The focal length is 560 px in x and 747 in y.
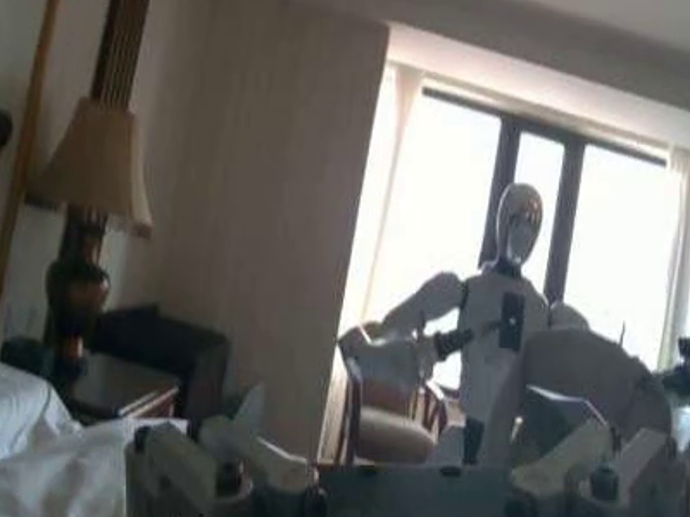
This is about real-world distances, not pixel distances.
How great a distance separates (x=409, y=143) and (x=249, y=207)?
1.61 m

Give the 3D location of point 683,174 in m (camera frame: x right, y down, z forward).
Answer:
(2.814, -0.521, 4.486)

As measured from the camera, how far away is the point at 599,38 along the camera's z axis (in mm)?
3423

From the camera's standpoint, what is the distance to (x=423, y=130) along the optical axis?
474.0 cm

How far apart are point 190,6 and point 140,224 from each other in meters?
1.53

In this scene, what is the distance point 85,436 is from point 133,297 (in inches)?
78.00

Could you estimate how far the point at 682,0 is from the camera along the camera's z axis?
2872 mm

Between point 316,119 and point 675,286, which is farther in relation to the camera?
point 675,286

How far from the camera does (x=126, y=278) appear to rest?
3029mm

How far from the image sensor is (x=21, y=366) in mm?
1763

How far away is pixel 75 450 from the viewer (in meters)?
1.19

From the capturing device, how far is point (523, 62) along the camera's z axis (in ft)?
11.49

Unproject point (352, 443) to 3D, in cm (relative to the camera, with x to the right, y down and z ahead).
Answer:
(5.1, 79.4, 327.2)

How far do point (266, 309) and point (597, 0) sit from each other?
2.39 meters

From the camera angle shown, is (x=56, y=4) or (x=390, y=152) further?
(x=390, y=152)

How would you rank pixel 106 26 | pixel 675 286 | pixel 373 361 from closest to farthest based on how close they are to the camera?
pixel 373 361 < pixel 106 26 < pixel 675 286

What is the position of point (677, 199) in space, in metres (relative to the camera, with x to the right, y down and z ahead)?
(2.758, -0.371, 4.500)

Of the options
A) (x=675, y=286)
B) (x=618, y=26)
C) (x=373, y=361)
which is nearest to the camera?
(x=373, y=361)

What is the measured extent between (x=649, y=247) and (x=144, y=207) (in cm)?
423.2

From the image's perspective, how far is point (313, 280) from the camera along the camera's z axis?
3.54 metres

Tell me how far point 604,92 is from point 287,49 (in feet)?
6.87

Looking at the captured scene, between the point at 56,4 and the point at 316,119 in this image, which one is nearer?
the point at 56,4

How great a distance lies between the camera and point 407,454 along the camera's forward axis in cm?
331.5
